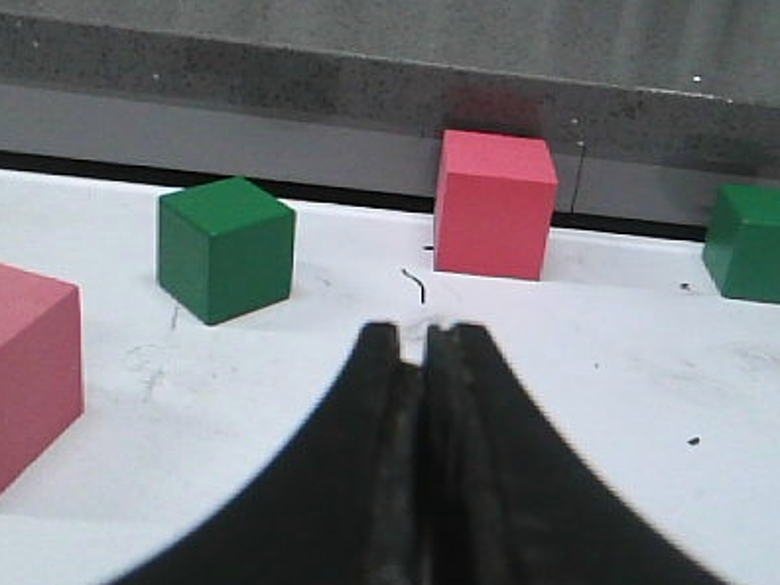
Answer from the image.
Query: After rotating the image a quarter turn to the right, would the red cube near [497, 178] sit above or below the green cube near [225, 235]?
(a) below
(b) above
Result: a
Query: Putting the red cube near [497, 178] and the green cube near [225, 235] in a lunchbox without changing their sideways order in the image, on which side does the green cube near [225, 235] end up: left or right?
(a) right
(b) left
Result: b
